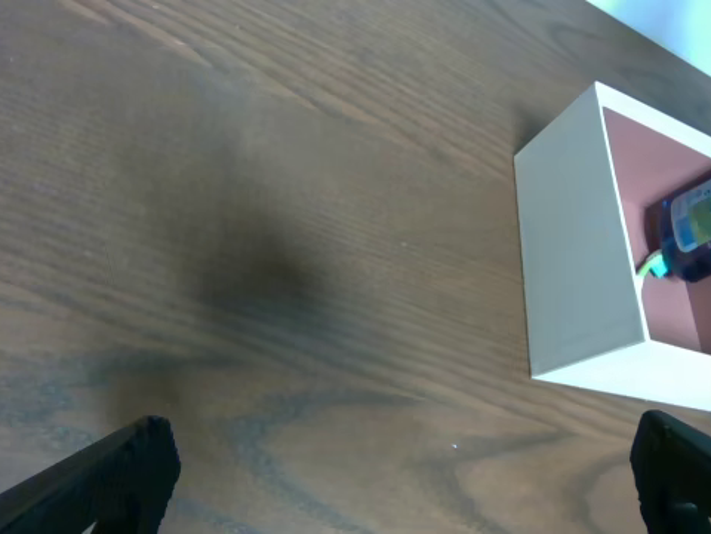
Q: If I drew a straight line from point (x=105, y=208) to point (x=425, y=125), how long would it be?
(A) 0.109 m
(B) 0.230 m
A: B
Q: Estimate the camera's range to point (x=227, y=410).
(A) 0.540 m
(B) 0.239 m
(C) 0.811 m
(D) 0.360 m
A: B
Q: Nearer to camera: point (x=105, y=208), or point (x=634, y=404)?
(A) point (x=634, y=404)
(B) point (x=105, y=208)
A: B
Q: With point (x=602, y=187) as zero, what's the depth of point (x=289, y=73)?
(A) 0.157 m
(B) 0.050 m
(C) 0.088 m
A: B
Q: Tell me whether point (x=701, y=450) is closer to the camera than point (x=425, y=125).
(A) No
(B) Yes
A: B
